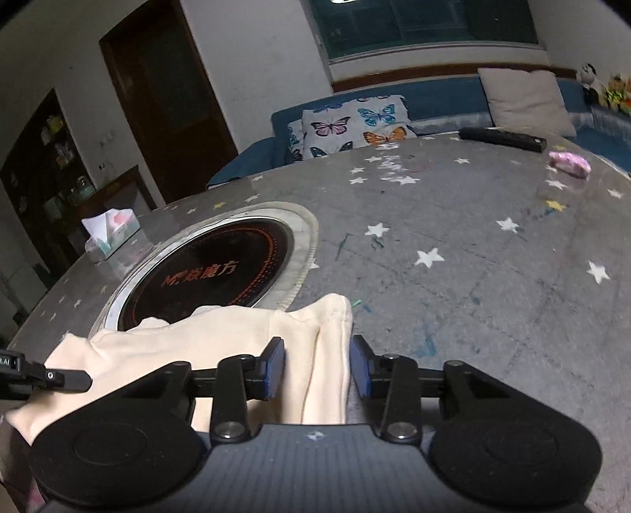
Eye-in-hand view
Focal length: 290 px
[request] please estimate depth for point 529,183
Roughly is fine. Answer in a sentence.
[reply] It's about 0.3 m away.
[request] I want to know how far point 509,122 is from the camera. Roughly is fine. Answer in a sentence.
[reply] Its depth is about 1.3 m.
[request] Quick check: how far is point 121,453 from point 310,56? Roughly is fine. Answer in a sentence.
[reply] It's about 2.1 m.
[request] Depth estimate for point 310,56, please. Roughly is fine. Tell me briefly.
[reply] 1.5 m or so.
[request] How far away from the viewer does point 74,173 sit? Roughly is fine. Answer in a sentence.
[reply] It's 2.2 m away.
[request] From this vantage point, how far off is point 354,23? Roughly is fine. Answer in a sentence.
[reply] The depth is 1.8 m.
